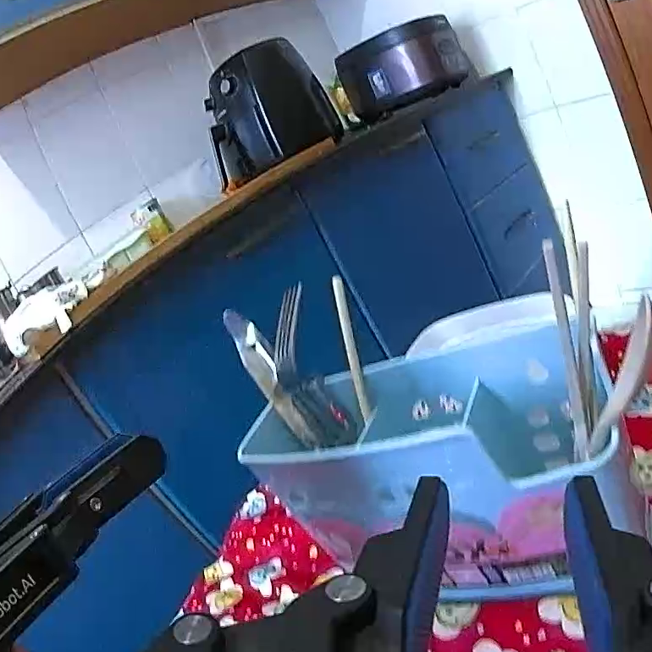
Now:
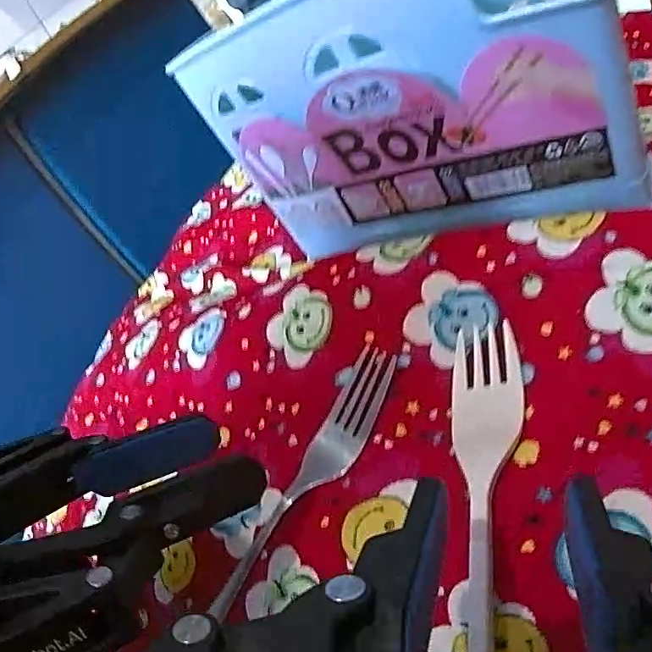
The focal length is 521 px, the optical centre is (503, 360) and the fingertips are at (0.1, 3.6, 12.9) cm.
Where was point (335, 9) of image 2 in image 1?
[392, 466]
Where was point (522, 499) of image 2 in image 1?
out of view
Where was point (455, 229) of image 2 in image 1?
[496, 602]
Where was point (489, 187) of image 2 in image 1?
[522, 576]
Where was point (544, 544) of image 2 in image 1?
out of view
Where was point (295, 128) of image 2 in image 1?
[360, 526]
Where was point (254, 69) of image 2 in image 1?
[323, 485]
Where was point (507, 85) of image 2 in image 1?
[534, 521]
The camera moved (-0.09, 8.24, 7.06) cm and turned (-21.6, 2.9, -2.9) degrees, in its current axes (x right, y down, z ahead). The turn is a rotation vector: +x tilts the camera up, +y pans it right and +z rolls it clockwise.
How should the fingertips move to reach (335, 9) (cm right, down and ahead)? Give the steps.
Same point in image 1: (392, 466)
Lens distortion: too large to triangulate
Estimated depth: about 14.3 cm
Right of the camera: about -5.8 cm
Down from the camera: about -12.1 cm
From the fingertips = (right, down, depth) - fingertips = (-5.8, -12.1, 14.3) - (0.1, 3.6, 12.9) = (-5.9, -15.7, 1.4) cm
Between the fingers? no
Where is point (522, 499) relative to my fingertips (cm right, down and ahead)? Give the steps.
Same point in image 1: out of view, so can't triangulate
Estimated depth: about 15.3 cm
Right of the camera = (x - centre x) * depth / focal length = (522 - 503) * 15.3 / 521 = 0.6 cm
Down from the camera = (y - centre y) * depth / focal length = (499 - 360) * 15.3 / 521 = 4.1 cm
From the fingertips = (right, down, depth) - fingertips = (0.6, 4.1, 15.3) - (0.1, 3.6, 12.9) = (0.5, 0.5, 2.4) cm
Between the fingers? no
